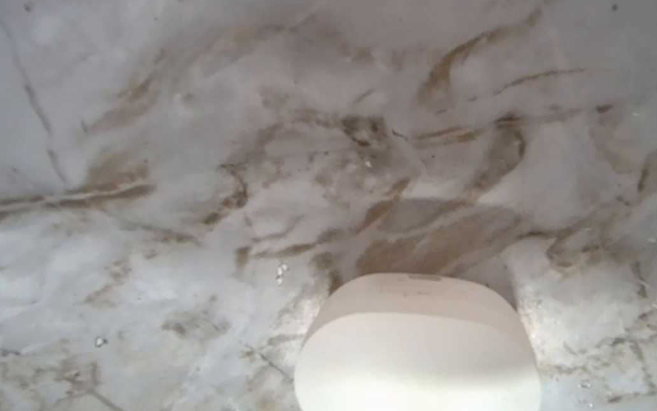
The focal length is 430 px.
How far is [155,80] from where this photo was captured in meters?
0.117

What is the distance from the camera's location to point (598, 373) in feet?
0.366

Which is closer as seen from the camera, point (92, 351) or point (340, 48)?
point (340, 48)

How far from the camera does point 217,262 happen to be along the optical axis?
0.428ft

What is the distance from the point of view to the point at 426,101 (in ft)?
0.331

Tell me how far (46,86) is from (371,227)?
88 mm

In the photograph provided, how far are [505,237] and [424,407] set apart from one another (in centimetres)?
4.5

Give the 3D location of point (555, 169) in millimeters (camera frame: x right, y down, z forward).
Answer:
(57, -9, 98)

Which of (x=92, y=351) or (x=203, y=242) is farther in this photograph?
(x=92, y=351)

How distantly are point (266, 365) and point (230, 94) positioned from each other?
0.250ft

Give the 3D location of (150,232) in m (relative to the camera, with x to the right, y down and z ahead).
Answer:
(-0.047, 0.007, 0.132)

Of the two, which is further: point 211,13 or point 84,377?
point 84,377

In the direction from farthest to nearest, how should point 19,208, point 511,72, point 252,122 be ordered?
1. point 19,208
2. point 252,122
3. point 511,72

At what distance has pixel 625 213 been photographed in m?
0.096

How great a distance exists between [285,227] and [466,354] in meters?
0.057

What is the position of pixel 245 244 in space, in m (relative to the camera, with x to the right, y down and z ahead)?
(-0.021, 0.010, 0.126)

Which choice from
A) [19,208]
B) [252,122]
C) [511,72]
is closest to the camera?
[511,72]

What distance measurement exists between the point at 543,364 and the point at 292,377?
3.01 inches

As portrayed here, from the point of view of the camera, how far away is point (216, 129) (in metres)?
0.117

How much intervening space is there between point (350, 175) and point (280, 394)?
0.072 metres

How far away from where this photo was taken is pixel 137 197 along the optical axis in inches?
5.10

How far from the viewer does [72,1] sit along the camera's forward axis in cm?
11.6

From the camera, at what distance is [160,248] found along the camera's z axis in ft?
0.437
